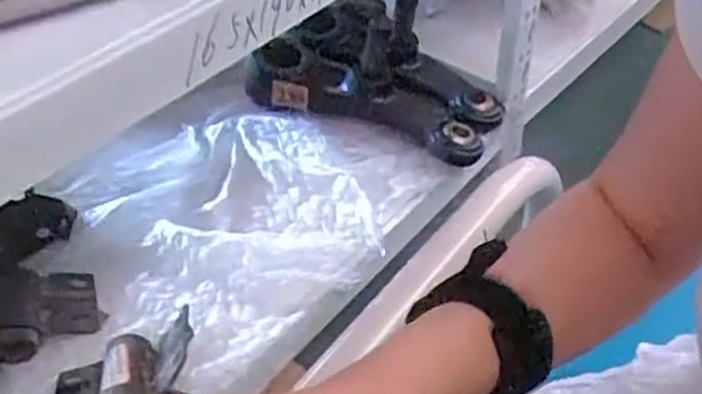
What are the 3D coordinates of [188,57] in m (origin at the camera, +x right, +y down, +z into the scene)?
(-0.100, -0.086, 0.486)

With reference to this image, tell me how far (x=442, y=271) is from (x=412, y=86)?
1.386 feet

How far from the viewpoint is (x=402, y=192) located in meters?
0.839

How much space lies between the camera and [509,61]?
90.1cm

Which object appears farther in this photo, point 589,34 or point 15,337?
point 589,34

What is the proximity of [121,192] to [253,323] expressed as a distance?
0.756 ft

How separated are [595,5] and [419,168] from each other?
0.378 m

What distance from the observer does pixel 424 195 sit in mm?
861

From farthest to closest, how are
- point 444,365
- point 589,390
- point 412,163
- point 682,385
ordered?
point 412,163 > point 589,390 > point 682,385 > point 444,365

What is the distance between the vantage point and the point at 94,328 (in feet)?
2.454

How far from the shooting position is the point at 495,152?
946 mm

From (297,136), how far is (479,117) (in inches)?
8.58

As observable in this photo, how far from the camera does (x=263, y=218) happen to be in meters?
0.844

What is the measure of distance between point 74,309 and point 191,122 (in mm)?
278

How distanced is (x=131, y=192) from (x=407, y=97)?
1.111 ft

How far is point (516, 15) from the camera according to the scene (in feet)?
2.823

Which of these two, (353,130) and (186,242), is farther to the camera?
(353,130)

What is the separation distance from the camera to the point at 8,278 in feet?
2.395

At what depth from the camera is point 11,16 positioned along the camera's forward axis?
442mm

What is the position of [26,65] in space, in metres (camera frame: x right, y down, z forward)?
(-0.190, -0.078, 0.468)

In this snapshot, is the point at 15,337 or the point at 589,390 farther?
the point at 15,337

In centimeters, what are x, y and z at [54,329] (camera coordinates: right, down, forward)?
(-26.9, 12.0, 72.5)

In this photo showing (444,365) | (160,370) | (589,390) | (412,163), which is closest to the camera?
(444,365)
